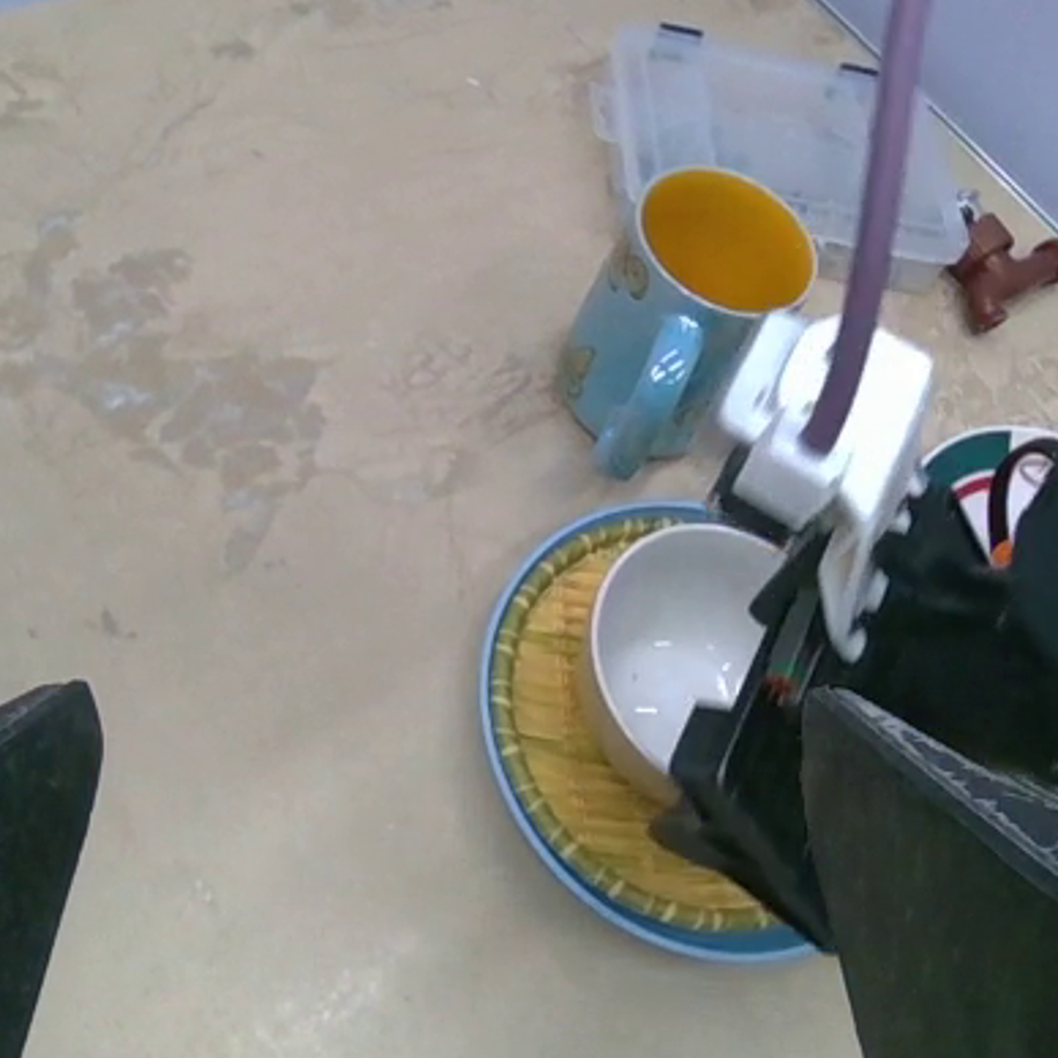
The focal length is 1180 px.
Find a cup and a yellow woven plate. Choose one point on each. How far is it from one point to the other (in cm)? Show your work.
Cup: at (661, 290), depth: about 48.5 cm
Yellow woven plate: at (587, 811), depth: about 45.7 cm
Gap in the image plane: about 21.0 cm
Depth gap = 48.5 - 45.7 = 2.8 cm
Distance = sqrt(gap in the image plane^2 + depth gap^2) = sqrt(21.0^2 + 2.8^2) = 21.2 cm
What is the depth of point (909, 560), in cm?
30.5
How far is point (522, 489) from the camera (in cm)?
55.0
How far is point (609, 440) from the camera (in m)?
0.51
